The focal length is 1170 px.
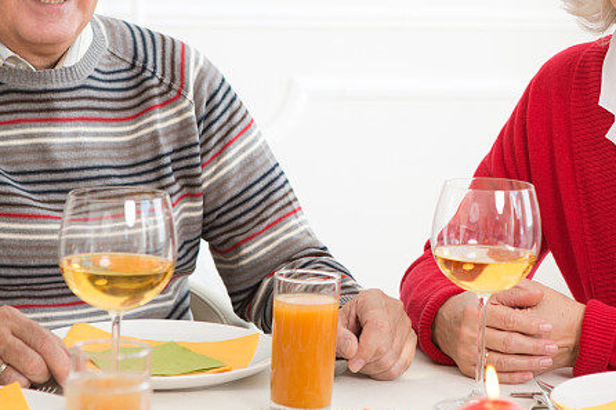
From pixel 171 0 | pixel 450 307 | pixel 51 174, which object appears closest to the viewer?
pixel 450 307

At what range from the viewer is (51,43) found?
1.82 metres

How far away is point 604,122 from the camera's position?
5.89 feet

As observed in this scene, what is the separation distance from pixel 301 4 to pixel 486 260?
205cm

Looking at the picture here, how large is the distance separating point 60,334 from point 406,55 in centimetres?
193

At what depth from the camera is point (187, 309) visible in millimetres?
1947

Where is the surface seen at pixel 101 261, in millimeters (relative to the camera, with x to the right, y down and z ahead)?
(-194, 53, 1126)

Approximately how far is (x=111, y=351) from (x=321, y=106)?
2.28 metres

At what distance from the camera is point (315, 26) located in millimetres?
3179

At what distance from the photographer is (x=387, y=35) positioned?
10.6ft

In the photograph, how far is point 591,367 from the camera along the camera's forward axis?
145 centimetres

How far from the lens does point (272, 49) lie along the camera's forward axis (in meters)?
3.18

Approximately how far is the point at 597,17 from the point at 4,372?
3.84ft

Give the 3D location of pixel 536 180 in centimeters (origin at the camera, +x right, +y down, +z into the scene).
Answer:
(37, -4, 186)

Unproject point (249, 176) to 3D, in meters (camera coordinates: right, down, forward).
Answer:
(-0.09, -0.05, 1.91)

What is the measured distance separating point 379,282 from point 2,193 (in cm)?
170

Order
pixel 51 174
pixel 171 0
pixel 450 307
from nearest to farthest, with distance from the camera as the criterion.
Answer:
pixel 450 307 < pixel 51 174 < pixel 171 0

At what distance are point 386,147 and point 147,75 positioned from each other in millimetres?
1469

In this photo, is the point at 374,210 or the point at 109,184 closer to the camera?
the point at 109,184

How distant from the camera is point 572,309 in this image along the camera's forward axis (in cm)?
147

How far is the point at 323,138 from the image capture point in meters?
3.24

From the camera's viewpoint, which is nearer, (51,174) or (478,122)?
(51,174)

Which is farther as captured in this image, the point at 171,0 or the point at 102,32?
the point at 171,0
